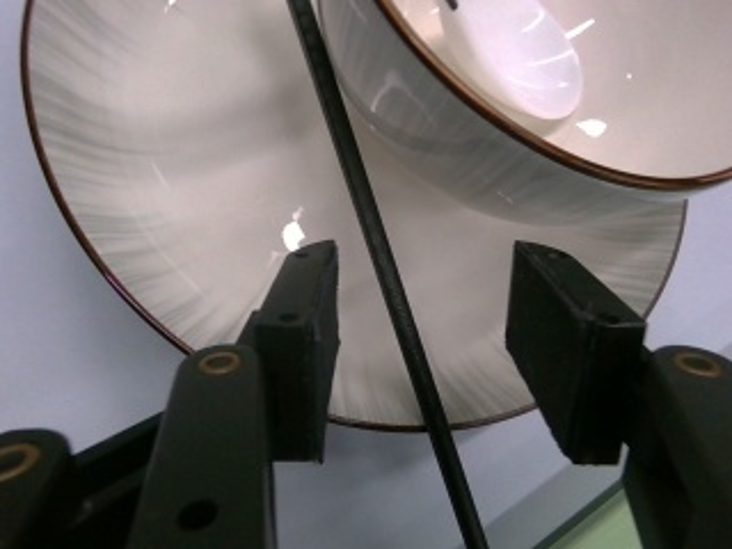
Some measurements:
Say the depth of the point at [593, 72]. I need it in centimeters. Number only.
15.0

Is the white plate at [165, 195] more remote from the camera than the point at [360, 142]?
no

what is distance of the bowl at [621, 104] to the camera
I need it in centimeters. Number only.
14.3

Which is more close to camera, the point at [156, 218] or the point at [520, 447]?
point at [156, 218]

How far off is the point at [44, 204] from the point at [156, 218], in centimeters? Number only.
3.4

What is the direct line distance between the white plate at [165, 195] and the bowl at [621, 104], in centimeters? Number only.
13.1

